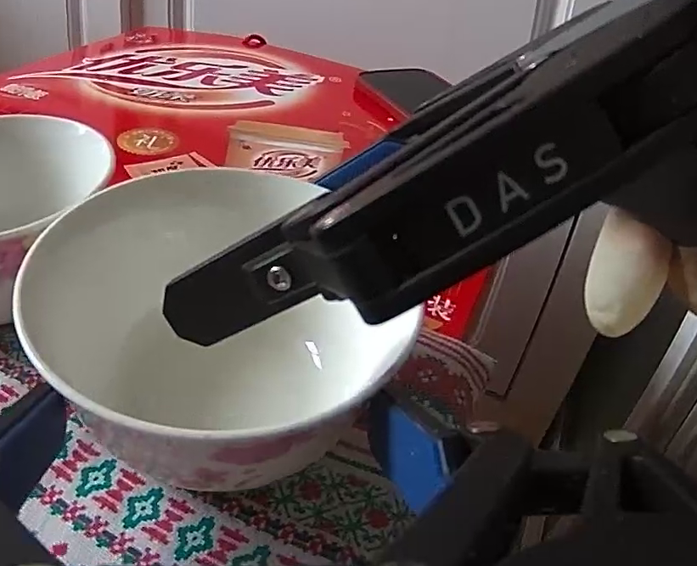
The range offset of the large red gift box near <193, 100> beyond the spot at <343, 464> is 252 mm.
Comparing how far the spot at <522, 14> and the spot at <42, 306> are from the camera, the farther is the spot at <522, 14>.
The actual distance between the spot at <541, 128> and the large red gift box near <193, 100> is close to 398 mm.
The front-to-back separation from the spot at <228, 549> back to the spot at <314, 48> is 511 mm.
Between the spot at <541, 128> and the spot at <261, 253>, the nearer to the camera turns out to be the spot at <541, 128>.
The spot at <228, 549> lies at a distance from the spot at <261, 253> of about 90 mm.
